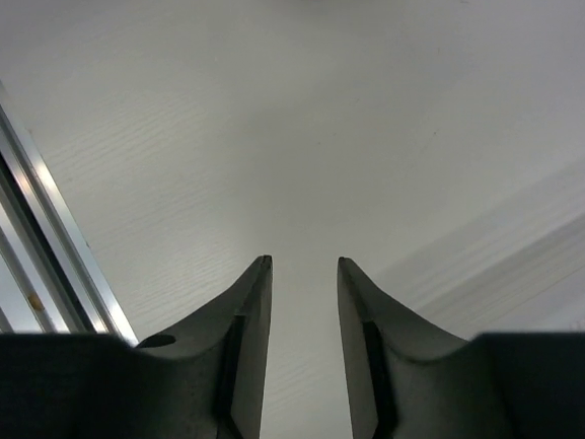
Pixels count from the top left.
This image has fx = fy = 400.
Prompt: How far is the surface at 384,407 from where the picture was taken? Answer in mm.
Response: 63

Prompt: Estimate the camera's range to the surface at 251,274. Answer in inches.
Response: 4.9

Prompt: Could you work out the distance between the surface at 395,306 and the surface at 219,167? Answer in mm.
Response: 269

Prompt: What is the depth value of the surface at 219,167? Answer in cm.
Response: 34.1

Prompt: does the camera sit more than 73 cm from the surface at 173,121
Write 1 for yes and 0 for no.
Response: 0

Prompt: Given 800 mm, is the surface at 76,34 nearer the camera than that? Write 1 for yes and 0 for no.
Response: 1

